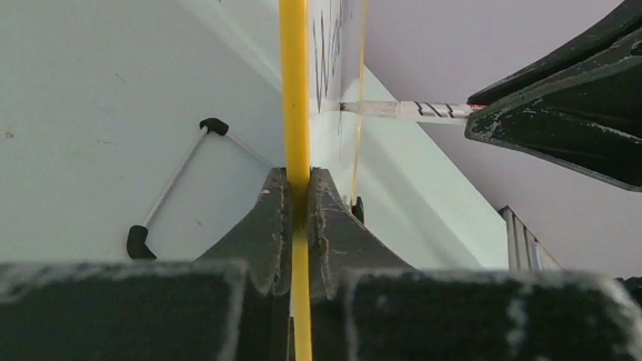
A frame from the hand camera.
1. Is the gap between the fingertips and the marker at pixel <422, 112> smaller than 270 millimeters?
Yes
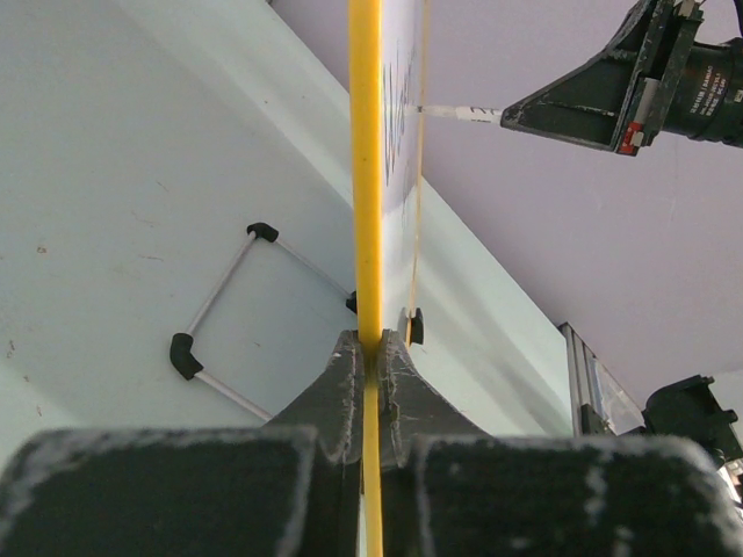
2. Is the gap between the fingertips and the yellow strip at pixel <368, 132> smaller than 200 millimeters?
Yes
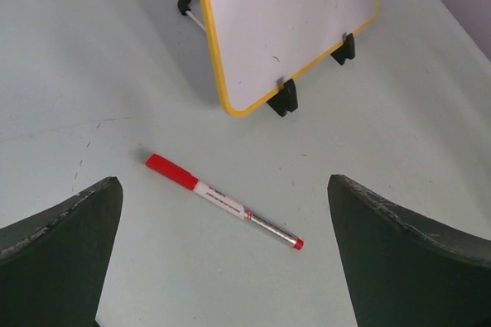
3. Is the gap between the fingertips and the marker at pixel <159, 164> smaller than 60 millimeters?
No
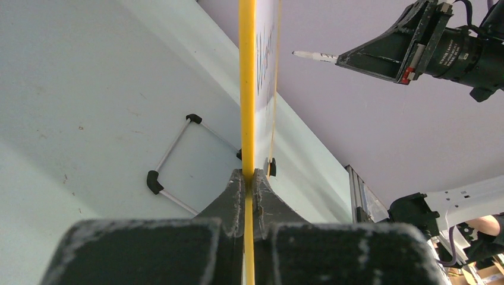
4. Is the gap between the fingertips and the marker at pixel <324, 59> smaller than 660 millimeters?
Yes
